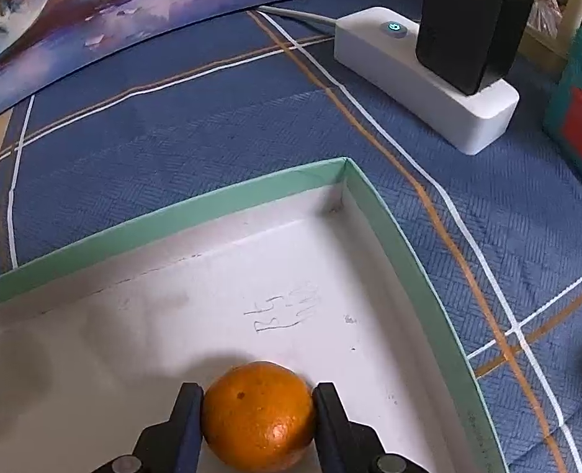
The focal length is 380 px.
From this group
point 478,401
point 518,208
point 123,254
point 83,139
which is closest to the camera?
point 478,401

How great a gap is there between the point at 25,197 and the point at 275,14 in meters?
0.229

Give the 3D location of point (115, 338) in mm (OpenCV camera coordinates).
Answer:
(-70, 39, 137)

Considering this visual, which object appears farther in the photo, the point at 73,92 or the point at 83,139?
the point at 73,92

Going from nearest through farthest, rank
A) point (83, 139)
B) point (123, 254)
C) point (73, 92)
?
point (123, 254)
point (83, 139)
point (73, 92)

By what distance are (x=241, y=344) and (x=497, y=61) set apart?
17.7 centimetres

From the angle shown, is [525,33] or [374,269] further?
[525,33]

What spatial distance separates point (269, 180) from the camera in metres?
0.141

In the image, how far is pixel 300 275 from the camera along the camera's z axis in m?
0.149

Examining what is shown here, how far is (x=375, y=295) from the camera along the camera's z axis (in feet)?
0.465

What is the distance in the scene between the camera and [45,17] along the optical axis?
0.211 meters

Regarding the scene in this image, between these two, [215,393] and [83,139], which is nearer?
[215,393]

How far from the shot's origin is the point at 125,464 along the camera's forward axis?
0.065 meters

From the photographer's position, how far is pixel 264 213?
152 mm

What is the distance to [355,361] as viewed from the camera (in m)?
0.130

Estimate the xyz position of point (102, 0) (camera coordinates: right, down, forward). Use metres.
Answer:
(-0.135, -0.188, 0.224)

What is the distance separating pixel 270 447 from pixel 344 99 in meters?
0.184

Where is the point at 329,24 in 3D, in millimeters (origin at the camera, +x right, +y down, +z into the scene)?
(32, -161, 255)

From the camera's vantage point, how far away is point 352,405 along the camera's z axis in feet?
0.399

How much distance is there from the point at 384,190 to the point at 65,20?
0.859ft

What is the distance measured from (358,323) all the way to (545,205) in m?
0.123

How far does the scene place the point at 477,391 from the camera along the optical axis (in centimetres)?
9.7

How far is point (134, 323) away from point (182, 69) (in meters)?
0.177
